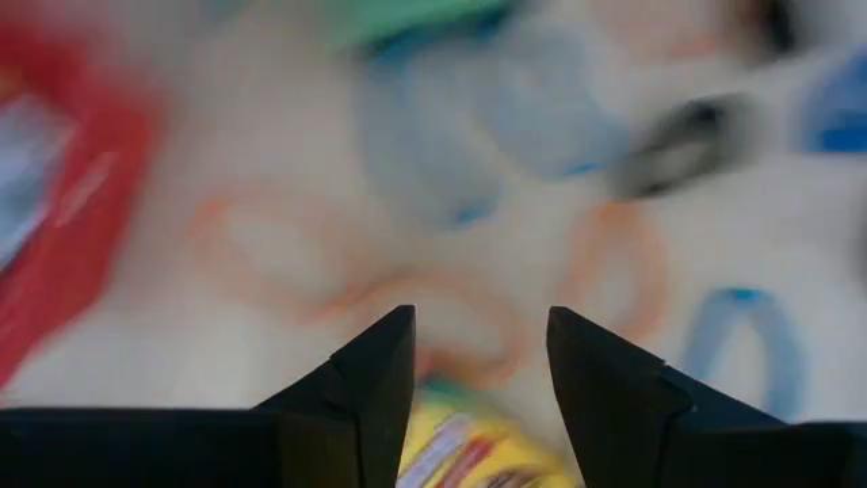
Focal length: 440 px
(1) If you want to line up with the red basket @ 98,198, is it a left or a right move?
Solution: From what I can see, left.
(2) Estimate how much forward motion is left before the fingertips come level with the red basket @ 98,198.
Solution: 6.7 cm.
